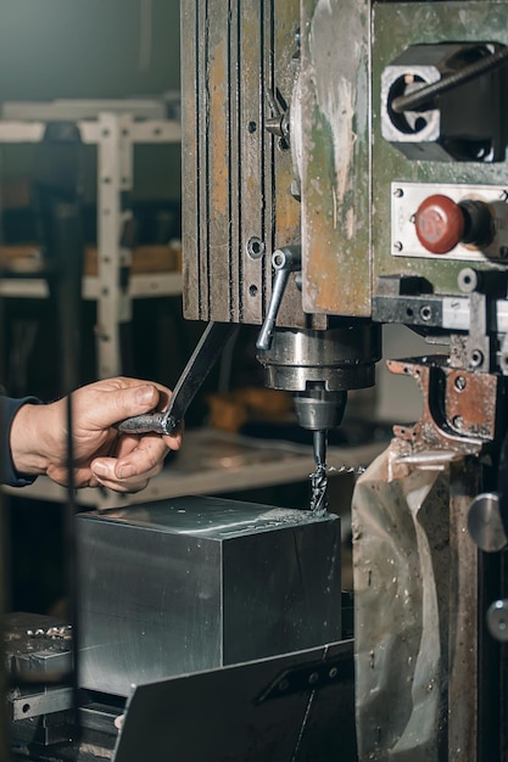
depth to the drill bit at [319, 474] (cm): 211
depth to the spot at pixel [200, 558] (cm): 203
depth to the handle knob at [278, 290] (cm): 198
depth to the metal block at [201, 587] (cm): 203
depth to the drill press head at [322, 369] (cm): 203
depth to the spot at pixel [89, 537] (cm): 213
